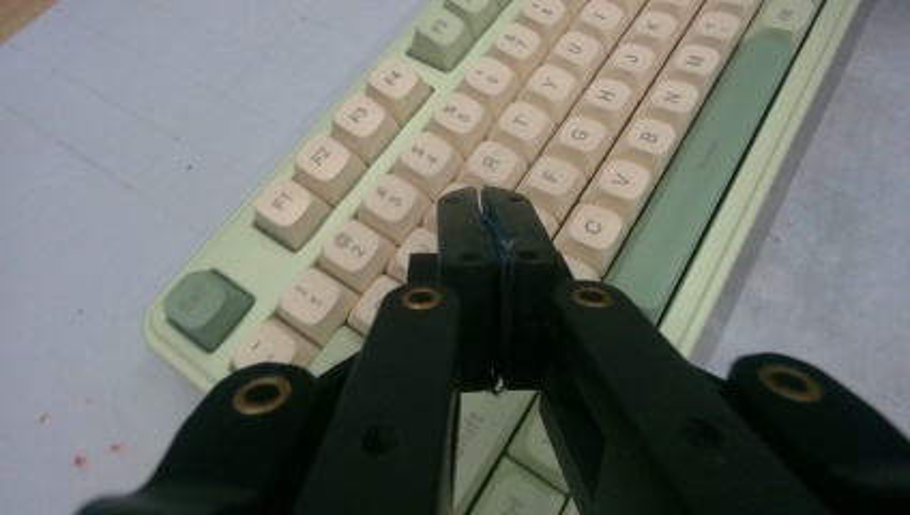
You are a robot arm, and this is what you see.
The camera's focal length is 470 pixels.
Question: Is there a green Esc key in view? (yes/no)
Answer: yes

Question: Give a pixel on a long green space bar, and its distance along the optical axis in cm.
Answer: (709, 162), 14.1 cm

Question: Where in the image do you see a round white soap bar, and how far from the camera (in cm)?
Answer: This photo doesn't show any round white soap bar.

